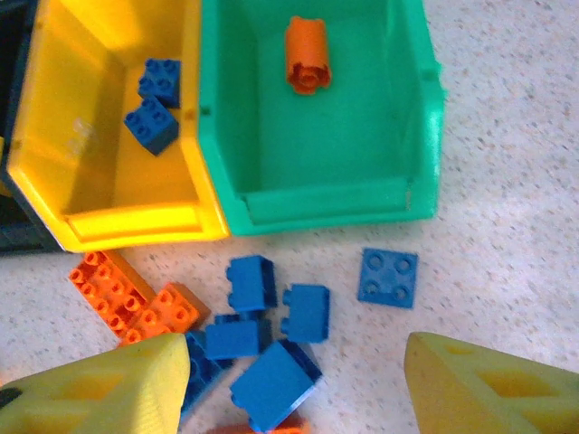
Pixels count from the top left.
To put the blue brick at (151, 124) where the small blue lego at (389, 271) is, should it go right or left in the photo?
right
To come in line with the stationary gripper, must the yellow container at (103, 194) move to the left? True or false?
false
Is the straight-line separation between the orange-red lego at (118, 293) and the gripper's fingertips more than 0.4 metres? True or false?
false
